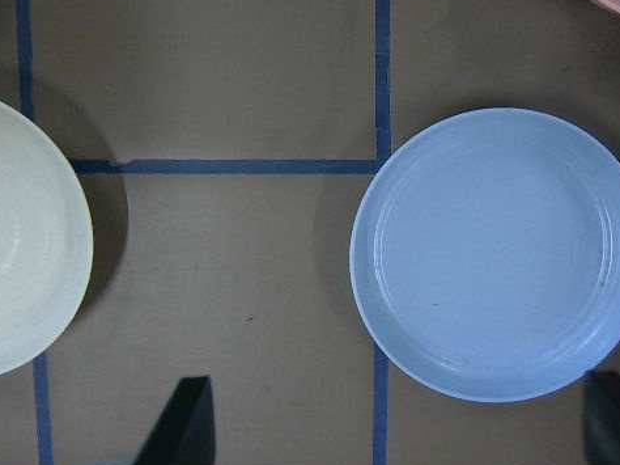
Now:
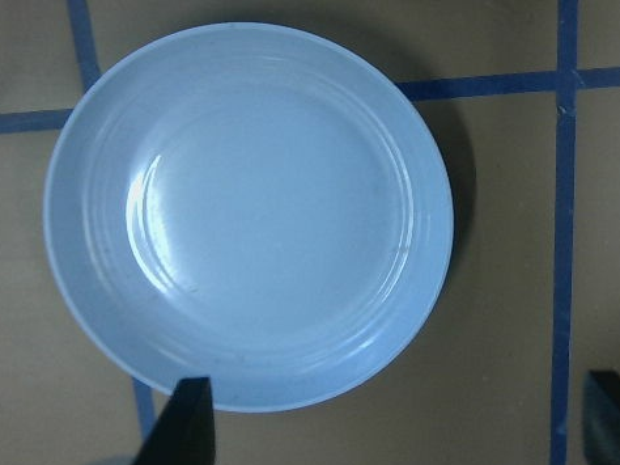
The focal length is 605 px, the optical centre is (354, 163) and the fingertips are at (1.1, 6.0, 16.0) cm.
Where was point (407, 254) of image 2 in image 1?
[604, 288]
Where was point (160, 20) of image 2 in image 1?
[440, 102]
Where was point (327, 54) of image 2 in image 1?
[570, 134]
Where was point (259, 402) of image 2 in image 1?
[484, 395]
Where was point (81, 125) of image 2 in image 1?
[386, 172]
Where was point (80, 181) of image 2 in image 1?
[373, 214]
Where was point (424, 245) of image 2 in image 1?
out of view
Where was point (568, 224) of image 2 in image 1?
out of view
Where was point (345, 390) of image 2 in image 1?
[552, 391]
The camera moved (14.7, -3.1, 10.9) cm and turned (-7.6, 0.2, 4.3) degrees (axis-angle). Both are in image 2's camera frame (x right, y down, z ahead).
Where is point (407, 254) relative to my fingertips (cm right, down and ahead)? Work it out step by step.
Same point in image 1: (604, 288)
Lens distortion: small
With the camera's turn undone = (604, 288) rotated by (7.6, -0.2, -4.3) degrees = (603, 188)
Shift in x = 603 - 407 = 196 px
Pixels from centre = 603 - 354 = 249 px
Depth = (focal length * move right - pixels from centre * move ahead) / shift = (605 * 14.7 - 249 * 10.9) / 196 = (8893.5 - 2714.1) / 196 = 6179.4 / 196 = 31.5 cm
Right of the camera = (x - centre x) * depth / focal length = (407 - 354) * 31.5 / 605 = 2.8 cm
Down from the camera = (y - centre y) * depth / focal length = (254 - 163) * 31.5 / 605 = 4.7 cm
From the fingertips = (right, down, depth) - fingertips = (2.8, 4.7, 31.5) - (1.1, 6.0, 16.0) = (1.7, -1.3, 15.5) cm
Between the fingers? no
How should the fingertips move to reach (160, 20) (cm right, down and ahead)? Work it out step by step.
Same point in image 1: (440, 102)
Lens distortion: small
With the camera's turn undone = (440, 102) rotated by (7.6, -0.2, -4.3) degrees = (432, 13)
Shift in x = 432 - 160 = 272 px
Pixels from centre = 432 - 354 = 78 px
Depth = (focal length * move right - pixels from centre * move ahead) / shift = (605 * 14.7 - 78 * 10.9) / 272 = (8893.5 - 850.2) / 272 = 8043.3 / 272 = 29.6 cm
Right of the camera = (x - centre x) * depth / focal length = (160 - 354) * 29.6 / 605 = -9.5 cm
Down from the camera = (y - centre y) * depth / focal length = (20 - 163) * 29.6 / 605 = -7.0 cm
From the fingertips = (right, down, depth) - fingertips = (-9.5, -7.0, 29.6) - (1.1, 6.0, 16.0) = (-10.6, -13.0, 13.6) cm
Between the fingers? no
